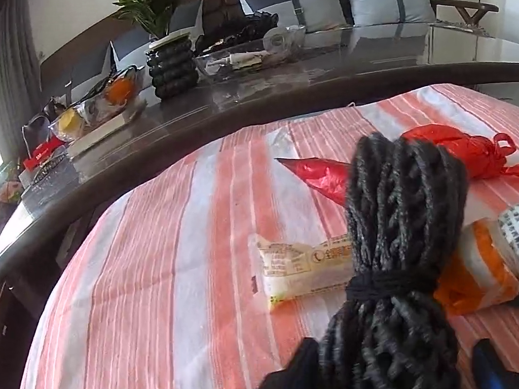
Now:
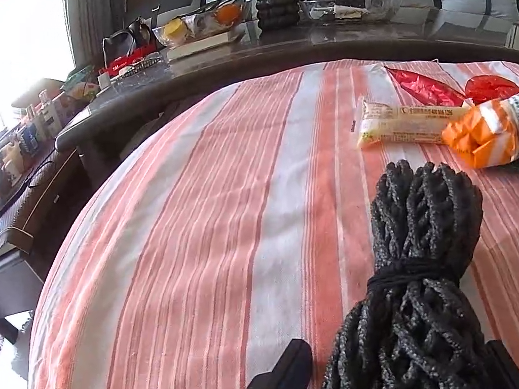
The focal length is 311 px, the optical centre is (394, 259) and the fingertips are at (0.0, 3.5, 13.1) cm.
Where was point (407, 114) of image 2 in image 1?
[323, 261]
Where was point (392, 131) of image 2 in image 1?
[309, 289]
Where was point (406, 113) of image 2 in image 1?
[321, 260]
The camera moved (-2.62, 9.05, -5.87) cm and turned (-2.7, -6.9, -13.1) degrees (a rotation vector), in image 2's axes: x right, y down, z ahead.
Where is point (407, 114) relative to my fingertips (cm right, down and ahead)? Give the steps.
Same point in image 1: (323, 261)
Lens distortion: too large to triangulate
Depth: about 21.0 cm
Right of the camera: about 0.9 cm
Down from the camera: about -10.6 cm
Offset = (right, down, depth) - fingertips = (0.9, -10.6, 21.0) - (0.0, 3.5, 13.1) = (0.9, -14.1, 7.9) cm
Would the fingertips close on that exact spot? no
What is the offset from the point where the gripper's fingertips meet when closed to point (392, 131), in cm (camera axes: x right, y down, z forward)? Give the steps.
Same point in image 1: (309, 289)
Lens distortion: small
Corrected for the turn = (309, 289) rotated by (2.7, 6.9, 13.1) degrees = (345, 259)
Disparity in y = 259 - 131 = 128 px
Pixels from centre = 259 - 259 = 0 px
Depth = (focal length * move down - pixels from centre * move ahead) / disparity = (311 * 9.05 - 0 * (-5.87)) / 128 = (2814.55 - 0) / 128 = 2814.55 / 128 = 22.0 cm
Right of the camera: about -0.1 cm
Down from the camera: about -9.6 cm
Offset = (right, down, depth) - fingertips = (-0.1, -9.6, 22.0) - (0.0, 3.5, 13.1) = (-0.1, -13.1, 8.9) cm
Would the fingertips close on that exact spot? no
